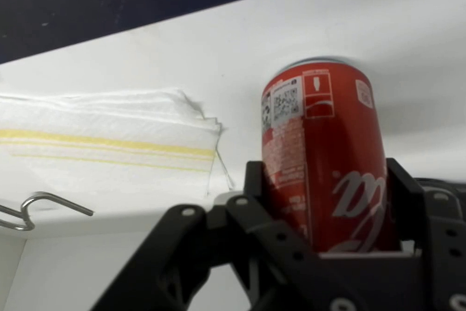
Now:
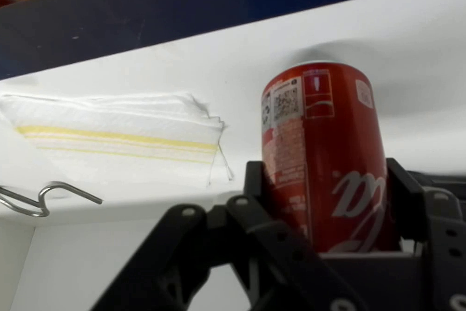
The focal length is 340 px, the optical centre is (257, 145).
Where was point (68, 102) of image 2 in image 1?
[40, 101]
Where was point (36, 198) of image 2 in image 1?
[19, 210]
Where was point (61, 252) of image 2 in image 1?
[51, 267]
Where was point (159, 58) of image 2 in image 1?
[141, 46]
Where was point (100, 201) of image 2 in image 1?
[90, 213]
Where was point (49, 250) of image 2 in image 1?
[39, 264]
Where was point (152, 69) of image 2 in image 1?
[134, 59]
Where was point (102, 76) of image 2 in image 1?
[76, 70]
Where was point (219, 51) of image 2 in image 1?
[213, 36]
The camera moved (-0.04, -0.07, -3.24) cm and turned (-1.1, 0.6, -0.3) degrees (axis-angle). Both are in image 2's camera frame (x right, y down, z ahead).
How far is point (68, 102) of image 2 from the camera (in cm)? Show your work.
In image 1: (40, 101)
Lens distortion: small
Without the rotation = (40, 101) rotated by (1.1, -0.6, 0.3) degrees = (35, 93)
Parallax in x = 35 − 68 = -33 px
Pixels from centre = 35 − 257 = -222 px
Depth = (focal length × move right − pixels from centre × move ahead) ÷ parallax = (340 × (-0.04) − (-222) × (-3.24)) ÷ (-33) = (-13.6 − 719.28) ÷ (-33) = -732.88 ÷ (-33) = 22.2 cm
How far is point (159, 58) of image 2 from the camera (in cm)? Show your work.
In image 1: (141, 46)
Lens distortion: small
Without the rotation = (141, 46) rotated by (1.1, -0.6, 0.3) degrees = (137, 38)
Parallax in x = 137 − 159 = -22 px
Pixels from centre = 137 − 257 = -120 px
Depth = (focal length × move right − pixels from centre × move ahead) ÷ parallax = (340 × (-0.04) − (-120) × (-3.24)) ÷ (-22) = (-13.6 − 388.8) ÷ (-22) = -402.4 ÷ (-22) = 18.3 cm
